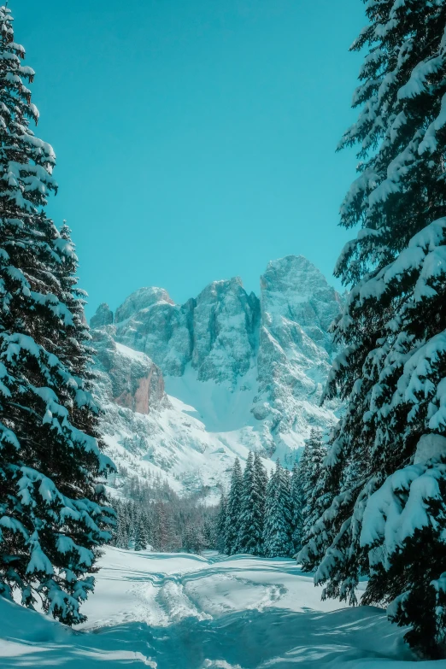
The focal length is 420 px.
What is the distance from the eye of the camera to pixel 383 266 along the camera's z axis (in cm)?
775

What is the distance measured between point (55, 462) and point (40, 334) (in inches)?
112

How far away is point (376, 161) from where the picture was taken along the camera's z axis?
28.2 feet

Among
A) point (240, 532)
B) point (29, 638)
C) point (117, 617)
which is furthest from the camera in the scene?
point (240, 532)

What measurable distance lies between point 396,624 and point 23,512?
273 inches

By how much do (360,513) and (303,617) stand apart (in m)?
5.40

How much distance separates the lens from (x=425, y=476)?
14.8 ft

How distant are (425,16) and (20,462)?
10.5 metres

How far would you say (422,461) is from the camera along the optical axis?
4.93 metres

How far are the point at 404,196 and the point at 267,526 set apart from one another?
44.0m

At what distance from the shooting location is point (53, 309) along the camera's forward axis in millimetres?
8188

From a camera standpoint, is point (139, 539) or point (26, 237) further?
point (139, 539)

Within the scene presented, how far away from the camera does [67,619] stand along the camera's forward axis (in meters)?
7.88

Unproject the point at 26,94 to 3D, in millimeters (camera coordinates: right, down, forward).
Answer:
(-4283, -5244, 9164)

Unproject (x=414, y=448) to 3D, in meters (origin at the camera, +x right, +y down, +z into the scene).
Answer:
(2.66, 1.57, 5.81)

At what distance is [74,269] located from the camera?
17234mm

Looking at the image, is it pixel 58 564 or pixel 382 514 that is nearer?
pixel 382 514

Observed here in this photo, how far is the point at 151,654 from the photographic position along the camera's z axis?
318 inches

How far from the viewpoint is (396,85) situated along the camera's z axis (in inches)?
301

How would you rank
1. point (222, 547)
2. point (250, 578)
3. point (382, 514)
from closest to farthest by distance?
point (382, 514) → point (250, 578) → point (222, 547)

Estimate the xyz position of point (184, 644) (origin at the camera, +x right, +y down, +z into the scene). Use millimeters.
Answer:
(-833, 6792, 9188)

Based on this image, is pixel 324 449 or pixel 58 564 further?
pixel 324 449

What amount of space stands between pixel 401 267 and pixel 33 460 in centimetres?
857
